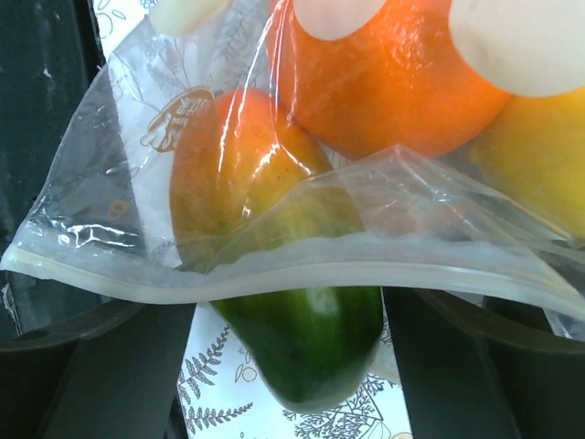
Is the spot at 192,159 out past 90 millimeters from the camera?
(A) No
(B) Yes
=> B
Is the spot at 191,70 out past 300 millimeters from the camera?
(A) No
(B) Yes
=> A
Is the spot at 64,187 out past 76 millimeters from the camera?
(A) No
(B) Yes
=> B
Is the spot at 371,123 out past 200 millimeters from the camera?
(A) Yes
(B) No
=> B
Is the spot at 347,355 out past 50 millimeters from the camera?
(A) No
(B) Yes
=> B
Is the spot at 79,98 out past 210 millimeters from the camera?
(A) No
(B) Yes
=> A
